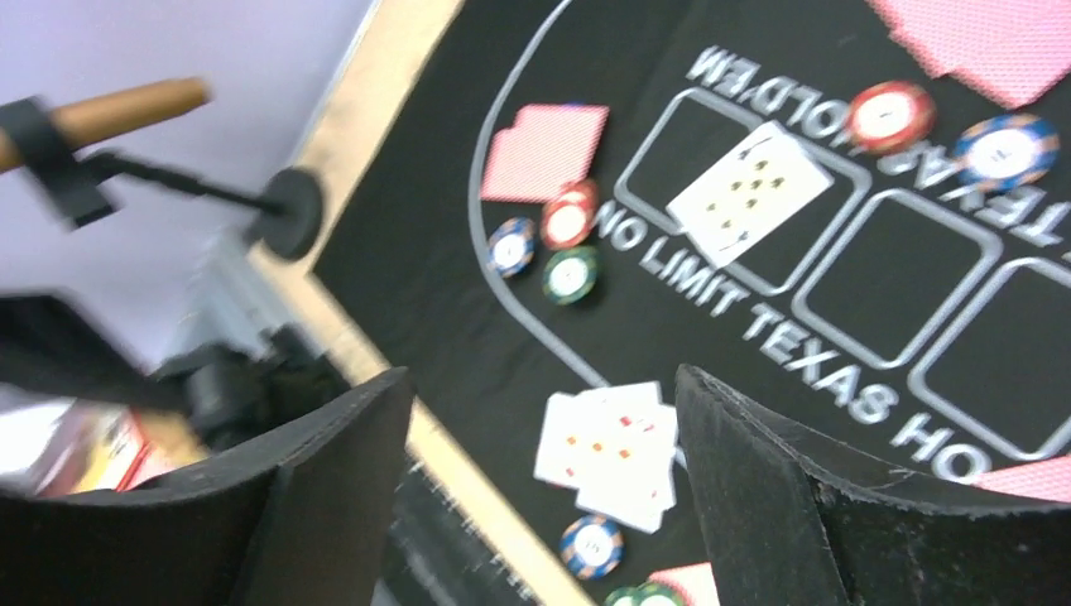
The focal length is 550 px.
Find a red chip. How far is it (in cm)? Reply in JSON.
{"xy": [891, 110], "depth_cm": 32.3}
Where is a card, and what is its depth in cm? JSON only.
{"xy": [760, 183], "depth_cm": 37.5}
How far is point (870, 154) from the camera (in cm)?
34.3
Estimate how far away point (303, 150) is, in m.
0.632
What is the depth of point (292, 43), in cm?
61.6
